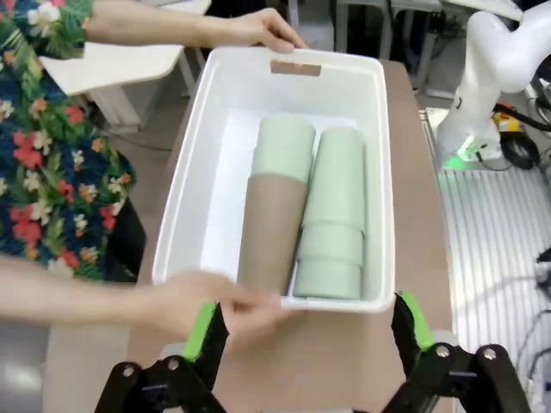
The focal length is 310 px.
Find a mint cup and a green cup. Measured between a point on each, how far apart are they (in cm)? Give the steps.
Mint cup: pixel (336, 202), depth ≈ 38.0 cm
Green cup: pixel (322, 240), depth ≈ 36.5 cm
Gap in the image plane ≈ 4.9 cm
Depth gap = 38.0 - 36.5 = 1.5 cm
Total distance = sqrt(gap in the image plane^2 + depth gap^2) = sqrt(4.9^2 + 1.5^2) = 5.1 cm
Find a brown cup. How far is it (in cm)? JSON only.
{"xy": [276, 197], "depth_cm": 39.5}
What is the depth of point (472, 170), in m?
0.788
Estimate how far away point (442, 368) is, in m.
0.077
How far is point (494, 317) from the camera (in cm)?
59.1
